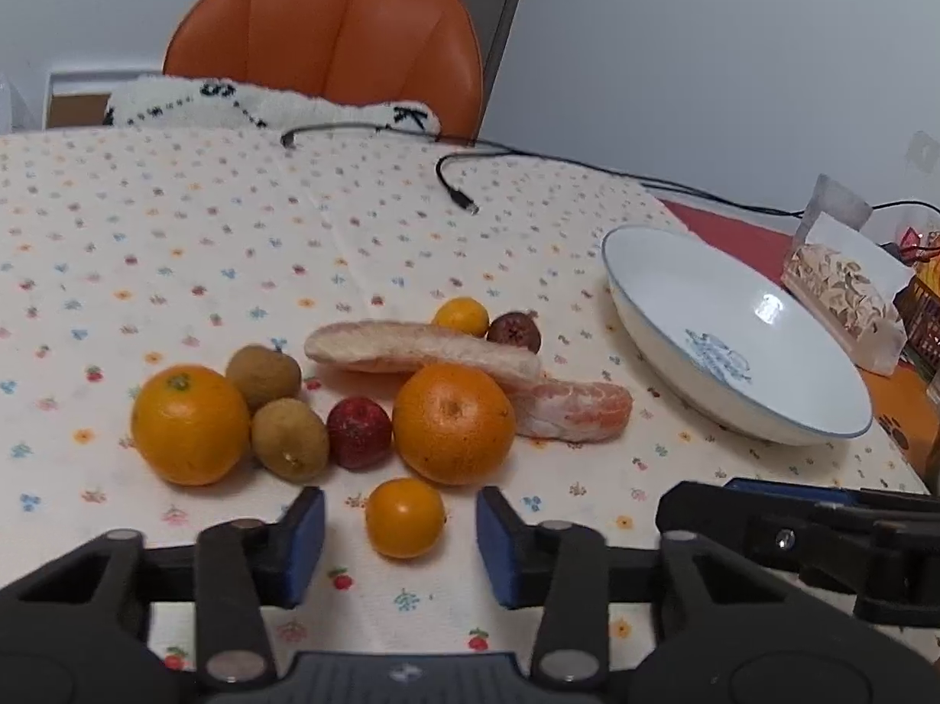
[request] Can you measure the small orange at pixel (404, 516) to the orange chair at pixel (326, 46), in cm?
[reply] That's roughly 83.4 cm.
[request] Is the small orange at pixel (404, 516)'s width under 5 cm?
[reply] Yes
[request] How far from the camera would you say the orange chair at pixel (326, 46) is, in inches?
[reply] The camera is 31.0 in from the orange chair at pixel (326, 46).
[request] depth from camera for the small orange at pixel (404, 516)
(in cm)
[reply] The depth is 16.8 cm.
